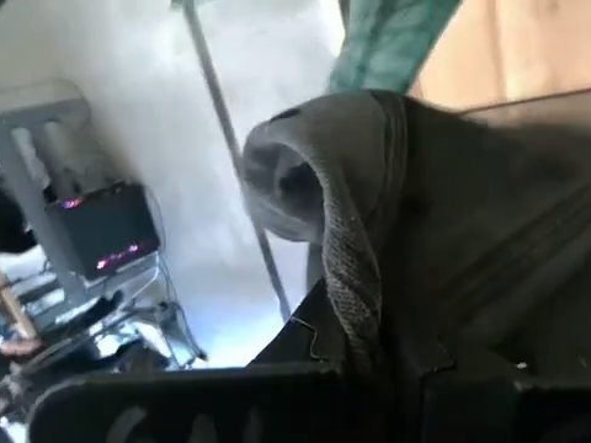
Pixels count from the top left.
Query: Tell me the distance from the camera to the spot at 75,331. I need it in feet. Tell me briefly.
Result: I'd estimate 9.5 feet.
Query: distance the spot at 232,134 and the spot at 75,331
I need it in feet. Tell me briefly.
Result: approx 6.7 feet
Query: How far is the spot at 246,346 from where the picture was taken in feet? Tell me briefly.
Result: It's 8.1 feet away.
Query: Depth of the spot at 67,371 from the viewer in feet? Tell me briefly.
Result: Roughly 9.6 feet from the viewpoint.
